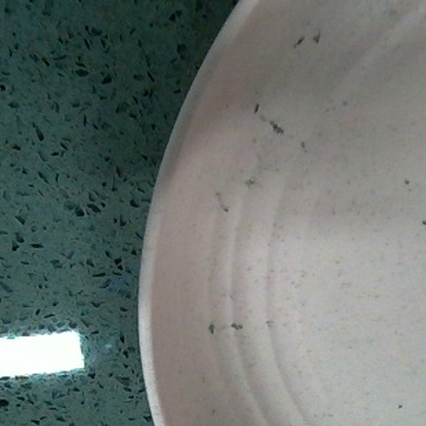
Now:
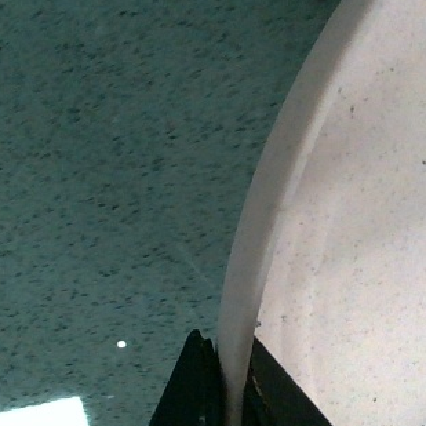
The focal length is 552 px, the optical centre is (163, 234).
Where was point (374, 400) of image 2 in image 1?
moved
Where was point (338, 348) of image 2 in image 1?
moved
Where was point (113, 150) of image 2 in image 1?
out of view
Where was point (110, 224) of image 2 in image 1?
[98, 115]
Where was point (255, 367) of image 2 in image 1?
on the gripper
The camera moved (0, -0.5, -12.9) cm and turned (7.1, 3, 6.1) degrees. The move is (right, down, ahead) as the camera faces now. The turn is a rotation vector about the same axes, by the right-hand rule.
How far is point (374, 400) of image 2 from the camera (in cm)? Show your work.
In image 1: it moved, so can't triangulate
Estimated depth ≈ 12.8 cm
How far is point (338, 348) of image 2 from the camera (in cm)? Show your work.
In image 1: it moved, so can't triangulate
Estimated depth ≈ 12.0 cm
